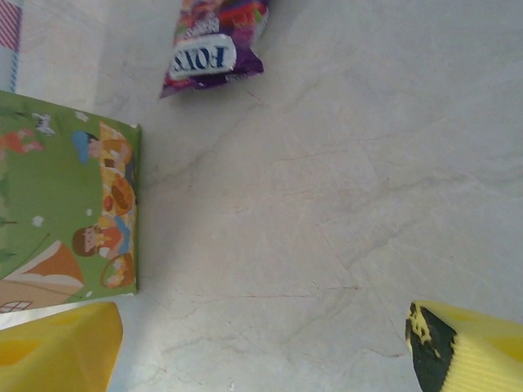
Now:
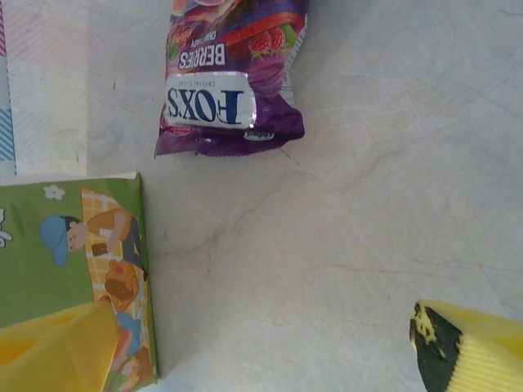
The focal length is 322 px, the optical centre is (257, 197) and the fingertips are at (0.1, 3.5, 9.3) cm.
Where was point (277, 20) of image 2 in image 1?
[250, 7]
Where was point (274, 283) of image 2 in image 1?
[239, 183]
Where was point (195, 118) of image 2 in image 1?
[194, 68]
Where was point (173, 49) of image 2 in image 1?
[181, 28]
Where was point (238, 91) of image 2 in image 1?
[225, 46]
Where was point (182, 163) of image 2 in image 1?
[176, 111]
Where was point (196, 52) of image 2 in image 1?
[198, 26]
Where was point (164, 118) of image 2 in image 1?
[169, 74]
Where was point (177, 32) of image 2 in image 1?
[185, 18]
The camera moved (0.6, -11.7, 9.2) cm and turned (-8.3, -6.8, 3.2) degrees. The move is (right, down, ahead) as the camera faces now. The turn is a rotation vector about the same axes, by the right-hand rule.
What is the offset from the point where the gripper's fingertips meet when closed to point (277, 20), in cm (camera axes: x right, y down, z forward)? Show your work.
Match in image 1: (250, 7)
Lens distortion: small
With the camera's turn undone = (250, 7) rotated by (8.3, 6.8, -3.2) degrees = (276, -63)
Parallax in y = -63 − 20 = -83 px
Pixels from centre = -63 − 197 = -260 px
Depth = (focal length × move down − pixels from centre × move ahead) ÷ parallax = (322 × (-11.7) − (-260) × 9.2) ÷ (-83) = (-3767.4 − (-2392)) ÷ (-83) = -1375.4 ÷ (-83) = 16.6 cm
Right of the camera = (x − centre x) × depth ÷ focal length = (277 − 257) × 16.6 ÷ 322 = 1.0 cm
Down from the camera = (y − centre y) × depth ÷ focal length = (20 − 197) × 16.6 ÷ 322 = -9.1 cm
Offset = (right, down, depth) − fingertips = (1.0, -9.1, 16.6) − (0.1, 3.5, 9.3) = (0.9, -12.6, 7.3) cm
Between the fingers? no
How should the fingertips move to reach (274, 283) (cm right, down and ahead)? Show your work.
Match in image 1: (239, 183)
Lens distortion: small
With the camera's turn undone = (239, 183) rotated by (8.3, 6.8, -3.2) degrees = (275, 136)
Parallax in y = 136 − 283 = -147 px
Pixels from centre = 136 − 197 = -61 px
Depth = (focal length × move down − pixels from centre × move ahead) ÷ parallax = (322 × (-11.7) − (-61) × 9.2) ÷ (-147) = (-3767.4 − (-561.2)) ÷ (-147) = -3206.2 ÷ (-147) = 21.8 cm
Right of the camera = (x − centre x) × depth ÷ focal length = (274 − 257) × 21.8 ÷ 322 = 1.2 cm
Down from the camera = (y − centre y) × depth ÷ focal length = (283 − 197) × 21.8 ÷ 322 = 5.8 cm
Offset = (right, down, depth) − fingertips = (1.2, 5.8, 21.8) − (0.1, 3.5, 9.3) = (1.1, 2.3, 12.5) cm
Between the fingers? no
